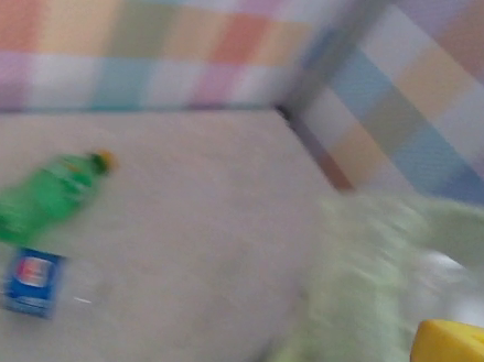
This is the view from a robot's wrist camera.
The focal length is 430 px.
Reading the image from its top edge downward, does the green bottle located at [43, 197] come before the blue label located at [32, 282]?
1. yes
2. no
1

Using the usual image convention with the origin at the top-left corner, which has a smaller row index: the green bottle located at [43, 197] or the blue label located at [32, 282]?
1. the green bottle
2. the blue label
1

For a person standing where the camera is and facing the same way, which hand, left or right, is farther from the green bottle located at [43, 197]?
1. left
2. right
2

